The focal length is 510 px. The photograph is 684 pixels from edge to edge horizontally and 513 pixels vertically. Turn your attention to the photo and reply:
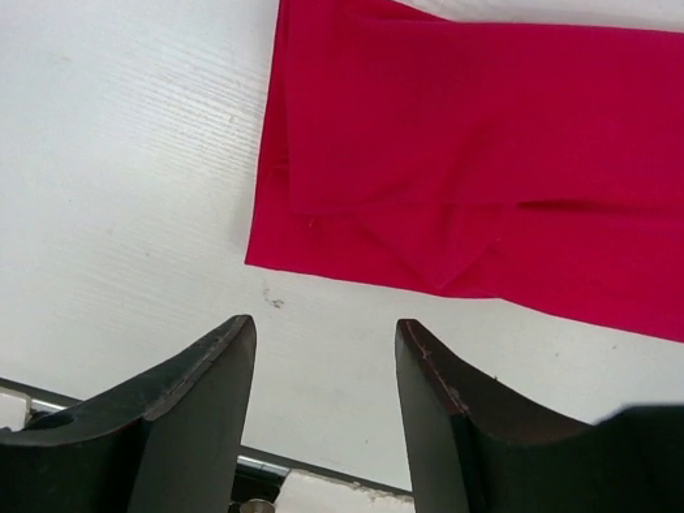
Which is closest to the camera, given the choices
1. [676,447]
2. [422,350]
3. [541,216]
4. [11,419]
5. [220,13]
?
[676,447]

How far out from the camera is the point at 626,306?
1.043 feet

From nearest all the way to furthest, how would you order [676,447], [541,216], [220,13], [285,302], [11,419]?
[676,447]
[220,13]
[541,216]
[285,302]
[11,419]

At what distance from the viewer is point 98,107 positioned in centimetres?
26.7

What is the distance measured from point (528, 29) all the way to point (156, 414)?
0.239 m

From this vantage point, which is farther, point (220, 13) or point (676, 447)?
point (220, 13)

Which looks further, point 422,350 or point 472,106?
point 472,106

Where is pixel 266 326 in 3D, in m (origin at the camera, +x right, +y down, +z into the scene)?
(-0.050, 0.046, 0.336)

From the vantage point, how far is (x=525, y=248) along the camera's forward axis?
0.298m

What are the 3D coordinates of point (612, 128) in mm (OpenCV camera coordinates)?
(140, -66, 261)

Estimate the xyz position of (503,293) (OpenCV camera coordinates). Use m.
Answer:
(0.100, 0.023, 0.314)

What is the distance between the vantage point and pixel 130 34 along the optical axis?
250 millimetres

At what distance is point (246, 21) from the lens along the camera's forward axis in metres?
0.248

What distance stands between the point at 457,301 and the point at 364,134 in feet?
0.426

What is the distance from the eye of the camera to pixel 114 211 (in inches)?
11.62

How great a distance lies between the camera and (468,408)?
0.079 metres

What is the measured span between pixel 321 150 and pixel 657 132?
17.5 cm

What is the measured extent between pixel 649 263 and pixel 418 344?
9.82 inches

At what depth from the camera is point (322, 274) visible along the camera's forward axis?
1.008 feet

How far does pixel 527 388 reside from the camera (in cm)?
36.4

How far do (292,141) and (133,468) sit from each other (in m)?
0.217

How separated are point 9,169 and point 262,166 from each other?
14.3 cm

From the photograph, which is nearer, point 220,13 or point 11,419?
point 220,13
